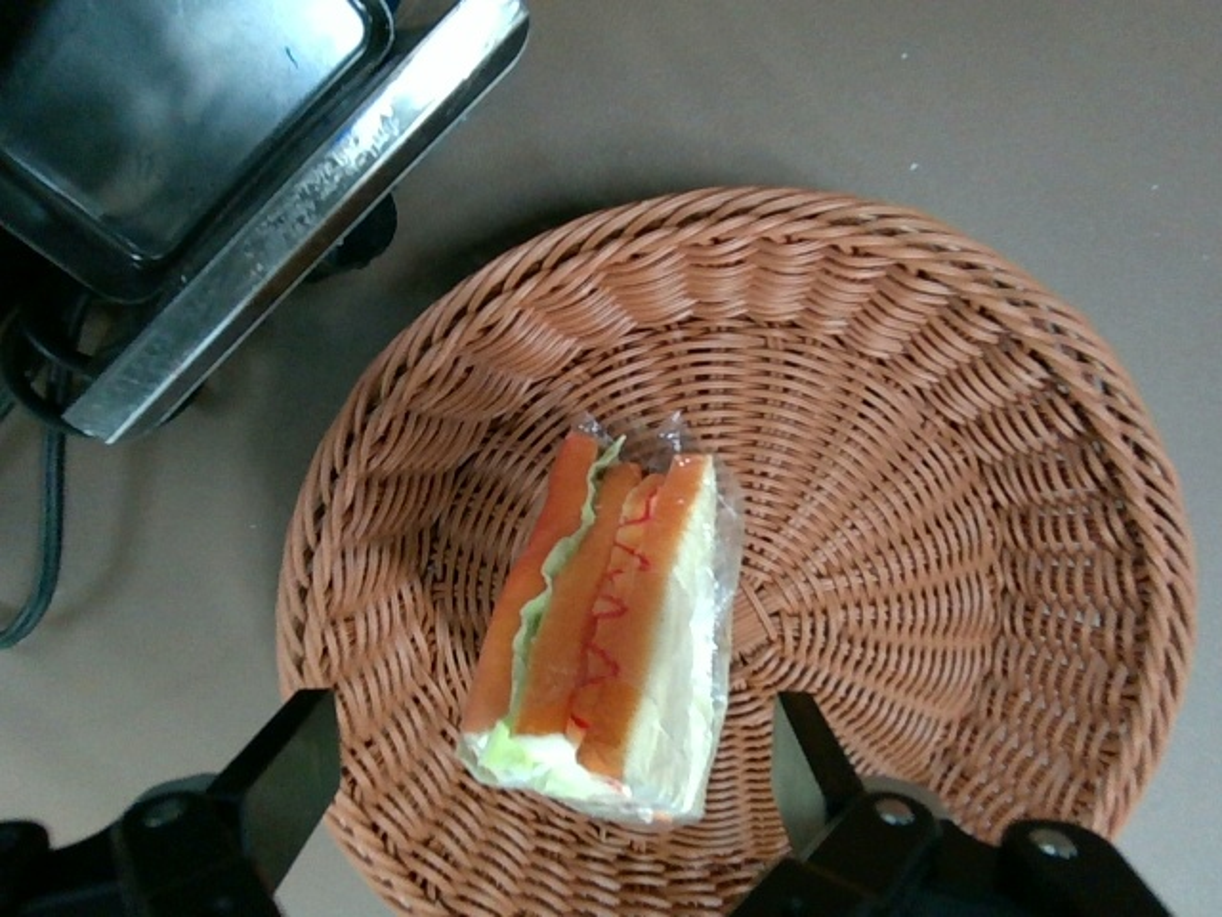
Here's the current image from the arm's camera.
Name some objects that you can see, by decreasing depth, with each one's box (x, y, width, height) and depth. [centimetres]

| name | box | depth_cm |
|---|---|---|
| brown wicker basket | [279, 189, 916, 728] | 27.2 |
| black electric grill | [0, 0, 527, 441] | 20.8 |
| wrapped hot dog sandwich | [458, 432, 283, 391] | 16.9 |

